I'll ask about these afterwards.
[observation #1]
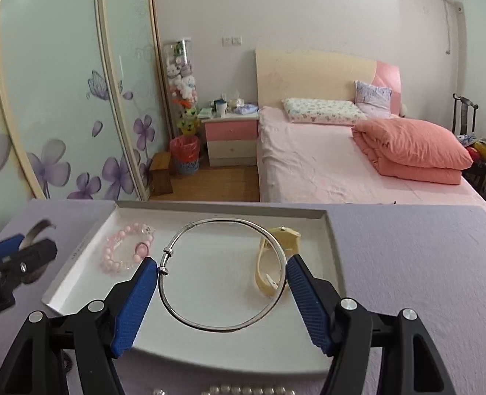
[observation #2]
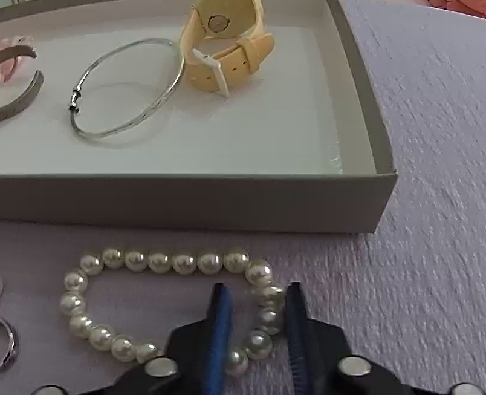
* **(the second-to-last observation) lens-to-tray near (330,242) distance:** 25.9 centimetres
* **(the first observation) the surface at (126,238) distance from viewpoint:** 29.8 centimetres
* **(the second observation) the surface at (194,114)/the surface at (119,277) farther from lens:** the surface at (194,114)
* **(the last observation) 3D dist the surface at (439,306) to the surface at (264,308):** 6.7 centimetres
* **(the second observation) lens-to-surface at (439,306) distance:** 12.4 centimetres
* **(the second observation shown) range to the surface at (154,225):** 14.4 centimetres
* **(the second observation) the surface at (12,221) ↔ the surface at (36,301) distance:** 4.6 centimetres
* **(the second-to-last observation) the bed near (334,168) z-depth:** 107.5 centimetres
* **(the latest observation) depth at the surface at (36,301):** 12.9 centimetres
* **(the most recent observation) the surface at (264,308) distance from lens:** 12.6 centimetres
